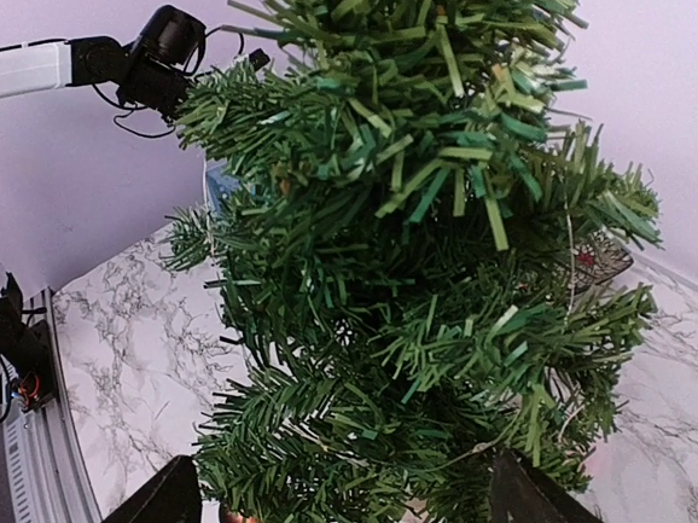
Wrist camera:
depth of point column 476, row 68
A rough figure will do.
8 centimetres
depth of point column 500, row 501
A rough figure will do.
9 centimetres
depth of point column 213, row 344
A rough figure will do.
50 centimetres
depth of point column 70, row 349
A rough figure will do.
54 centimetres
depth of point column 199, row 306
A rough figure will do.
56 centimetres
